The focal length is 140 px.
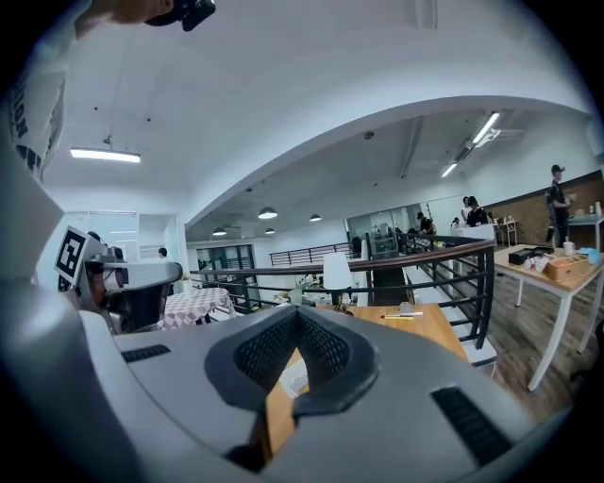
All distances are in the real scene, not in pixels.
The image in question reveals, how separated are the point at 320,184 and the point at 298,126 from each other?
12.619ft

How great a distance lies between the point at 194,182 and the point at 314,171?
3.224 m

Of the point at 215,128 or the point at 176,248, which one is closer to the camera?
the point at 215,128

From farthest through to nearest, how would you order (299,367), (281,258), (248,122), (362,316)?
(281,258), (248,122), (362,316), (299,367)

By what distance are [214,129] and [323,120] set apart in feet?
7.309

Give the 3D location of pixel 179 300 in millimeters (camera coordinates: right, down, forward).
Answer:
(-1436, 754, 1331)

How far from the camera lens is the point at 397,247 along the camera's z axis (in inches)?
196.81

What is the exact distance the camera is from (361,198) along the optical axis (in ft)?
17.163

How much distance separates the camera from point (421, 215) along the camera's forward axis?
3.969m

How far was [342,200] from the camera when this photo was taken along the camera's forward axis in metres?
5.621

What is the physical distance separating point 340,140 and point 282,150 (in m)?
0.584

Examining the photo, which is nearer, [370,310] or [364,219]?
[370,310]

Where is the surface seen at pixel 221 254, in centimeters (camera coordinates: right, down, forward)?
(-376.7, 79.9, 634.2)

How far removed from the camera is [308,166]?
3800 mm

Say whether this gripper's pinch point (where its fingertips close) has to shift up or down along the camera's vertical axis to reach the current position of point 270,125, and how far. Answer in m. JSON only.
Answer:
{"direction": "up", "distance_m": 1.417}

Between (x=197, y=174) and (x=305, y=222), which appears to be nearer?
(x=197, y=174)

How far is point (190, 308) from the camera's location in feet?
3.623

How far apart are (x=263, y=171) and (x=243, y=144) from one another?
66.0 centimetres

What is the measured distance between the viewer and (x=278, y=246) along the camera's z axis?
25.406ft

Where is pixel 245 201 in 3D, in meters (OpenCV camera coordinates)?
(-2.110, -1.420, 5.309)

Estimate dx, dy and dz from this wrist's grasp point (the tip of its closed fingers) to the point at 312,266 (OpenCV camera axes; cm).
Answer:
(12.9, 21.7, 120.7)

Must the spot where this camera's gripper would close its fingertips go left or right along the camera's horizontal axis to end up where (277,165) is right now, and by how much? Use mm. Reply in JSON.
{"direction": "left", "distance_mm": 241}

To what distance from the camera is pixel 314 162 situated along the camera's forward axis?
3657 millimetres

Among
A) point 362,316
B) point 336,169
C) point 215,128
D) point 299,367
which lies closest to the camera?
point 299,367

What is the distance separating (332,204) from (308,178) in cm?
184.0

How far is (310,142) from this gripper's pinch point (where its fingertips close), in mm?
1464

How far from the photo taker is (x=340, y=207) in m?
5.692
